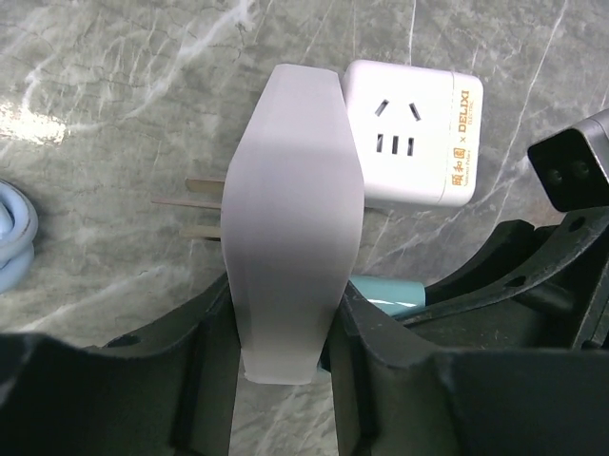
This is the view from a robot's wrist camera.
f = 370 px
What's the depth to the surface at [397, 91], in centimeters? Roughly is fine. Roughly 14 centimeters.
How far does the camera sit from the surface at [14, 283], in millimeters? Roughly 131 millimeters.
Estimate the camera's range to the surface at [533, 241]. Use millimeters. Roughly 186 millimeters.
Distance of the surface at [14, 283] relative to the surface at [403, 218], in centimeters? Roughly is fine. Roughly 21 centimeters.
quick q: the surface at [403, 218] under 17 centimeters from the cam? No.
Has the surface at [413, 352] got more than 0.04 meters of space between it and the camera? Yes.
